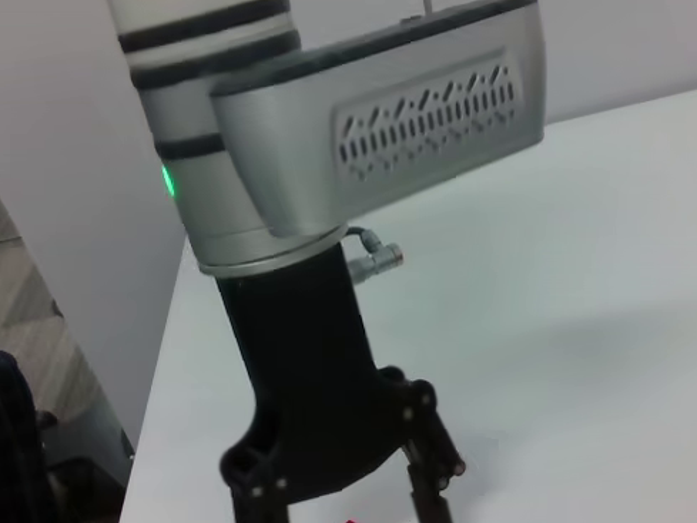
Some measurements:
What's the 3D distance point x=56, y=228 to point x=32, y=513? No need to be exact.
Estimated: 62 centimetres.

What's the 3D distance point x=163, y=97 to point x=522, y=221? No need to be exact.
Estimated: 38 centimetres.

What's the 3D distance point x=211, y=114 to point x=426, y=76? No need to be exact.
Estimated: 7 centimetres.

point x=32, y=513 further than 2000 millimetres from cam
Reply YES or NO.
NO

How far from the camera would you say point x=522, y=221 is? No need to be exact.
It's about 61 centimetres away.

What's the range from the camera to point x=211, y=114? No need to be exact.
Point x=211, y=114 sits about 28 centimetres away.

